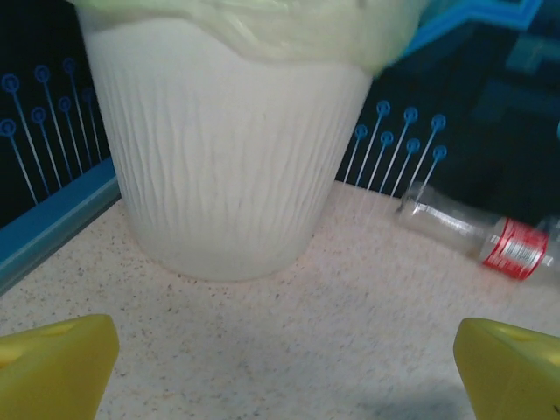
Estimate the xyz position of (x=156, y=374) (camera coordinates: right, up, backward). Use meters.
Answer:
(-0.095, -0.127, -0.259)

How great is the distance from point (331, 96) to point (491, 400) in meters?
0.196

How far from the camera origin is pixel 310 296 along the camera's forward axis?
34.2cm

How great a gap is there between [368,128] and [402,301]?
23.8 centimetres

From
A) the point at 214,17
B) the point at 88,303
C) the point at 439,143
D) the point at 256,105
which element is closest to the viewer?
the point at 214,17

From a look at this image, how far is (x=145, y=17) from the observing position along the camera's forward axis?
0.172 m

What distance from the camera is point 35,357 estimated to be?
0.219 feet

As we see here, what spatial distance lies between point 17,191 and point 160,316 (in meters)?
0.224

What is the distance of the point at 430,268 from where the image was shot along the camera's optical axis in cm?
40.3

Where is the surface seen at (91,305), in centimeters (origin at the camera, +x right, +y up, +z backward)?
(-16.5, -8.4, -29.5)

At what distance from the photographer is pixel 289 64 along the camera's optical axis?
19.8cm

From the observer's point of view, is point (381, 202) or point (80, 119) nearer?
point (80, 119)

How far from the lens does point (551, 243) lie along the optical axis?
37.9 centimetres

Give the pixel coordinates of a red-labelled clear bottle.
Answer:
[490,243]

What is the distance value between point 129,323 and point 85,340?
0.766 ft

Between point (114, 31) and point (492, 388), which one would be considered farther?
point (114, 31)

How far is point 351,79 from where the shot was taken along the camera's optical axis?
0.232 meters

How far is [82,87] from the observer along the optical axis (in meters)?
0.407
